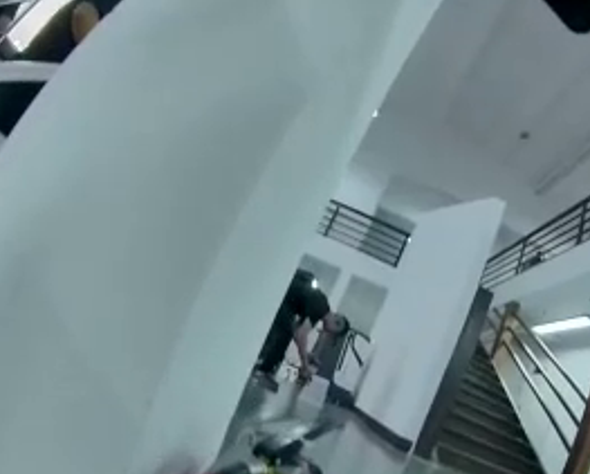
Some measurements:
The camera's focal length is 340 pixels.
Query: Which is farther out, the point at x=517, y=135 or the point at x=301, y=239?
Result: The point at x=517, y=135
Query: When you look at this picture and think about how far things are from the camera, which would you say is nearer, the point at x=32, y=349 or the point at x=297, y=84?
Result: The point at x=32, y=349
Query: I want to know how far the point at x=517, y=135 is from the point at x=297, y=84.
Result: 642.1 cm
